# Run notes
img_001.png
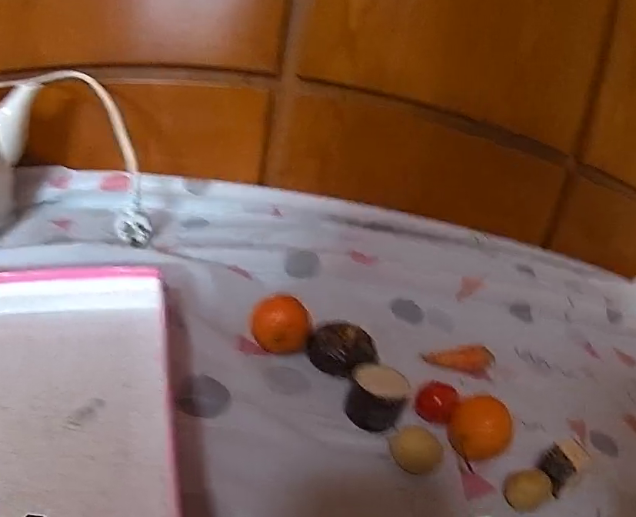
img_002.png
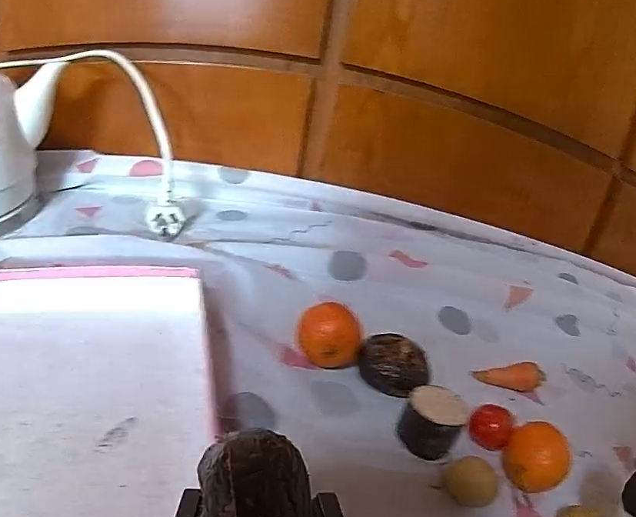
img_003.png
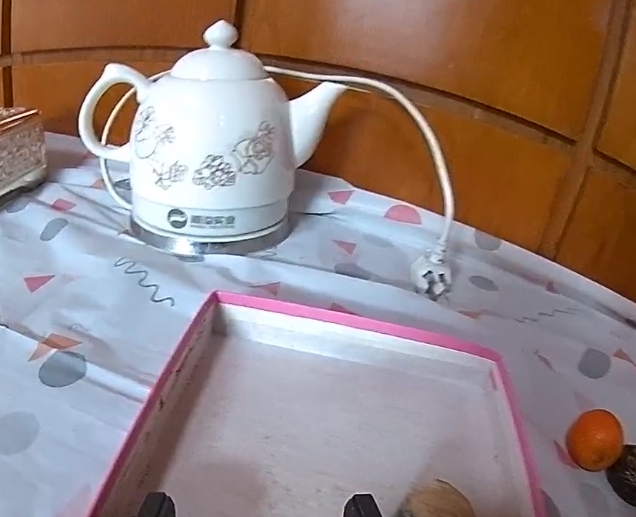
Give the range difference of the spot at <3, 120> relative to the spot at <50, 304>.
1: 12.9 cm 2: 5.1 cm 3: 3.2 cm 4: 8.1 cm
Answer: 1: 12.9 cm
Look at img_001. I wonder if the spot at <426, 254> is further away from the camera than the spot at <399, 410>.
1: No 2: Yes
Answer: 2: Yes
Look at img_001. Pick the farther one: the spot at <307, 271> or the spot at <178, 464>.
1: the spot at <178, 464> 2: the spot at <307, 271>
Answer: 2: the spot at <307, 271>
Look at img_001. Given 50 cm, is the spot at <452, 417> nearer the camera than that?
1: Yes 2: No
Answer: 1: Yes
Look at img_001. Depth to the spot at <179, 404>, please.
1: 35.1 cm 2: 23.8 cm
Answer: 2: 23.8 cm
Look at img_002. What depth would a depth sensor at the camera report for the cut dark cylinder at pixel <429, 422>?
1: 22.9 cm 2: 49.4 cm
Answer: 1: 22.9 cm
